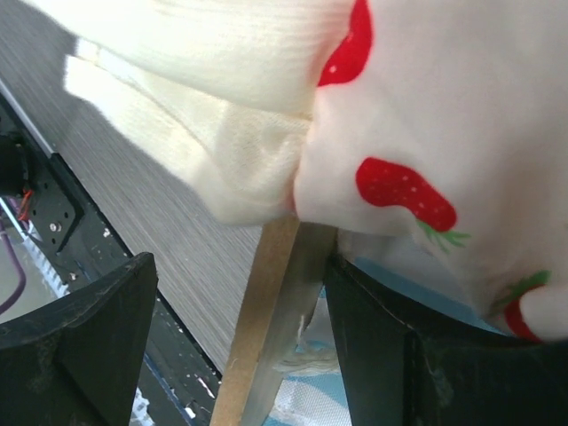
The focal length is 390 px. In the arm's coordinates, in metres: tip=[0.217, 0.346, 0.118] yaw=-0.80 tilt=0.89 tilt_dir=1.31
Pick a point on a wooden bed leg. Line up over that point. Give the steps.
Wooden bed leg: pixel (284, 255)
Where the gripper would land: (334, 225)
Error right in the picture ≈ 0.028 m (as if seen from straight overhead; perspective puts the point's pixel left of the landing spot)
Error up in the picture ≈ 0.010 m (as if seen from straight overhead; perspective puts the point's pixel below the landing spot)
Picture right, in the arm's axes = (cos(yaw), sin(yaw)) = (cos(-0.80), sin(-0.80)) = (0.697, -0.717)
Picture up, in the arm's axes = (-sin(yaw), cos(yaw)) = (0.717, 0.697)
Move = error right · picture right + error up · picture up = 0.028 · (0.697, -0.717) + 0.010 · (0.717, 0.697) = (0.027, -0.013) m
New position = tip + move = (0.217, 0.346) + (0.027, -0.013) = (0.244, 0.333) m
Distance to move = √(0.027² + (-0.013)²) = 0.030 m
Lined up already (within 0.02 m)? 0.030 ≥ 0.02, so no
